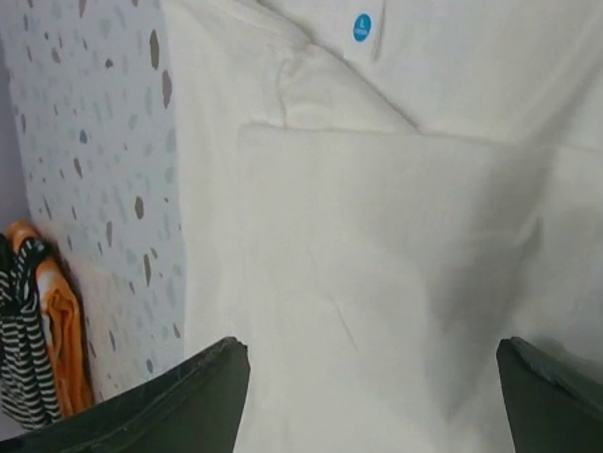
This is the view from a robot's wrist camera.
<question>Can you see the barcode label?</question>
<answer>Nope.</answer>
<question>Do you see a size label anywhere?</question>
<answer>Yep.</answer>
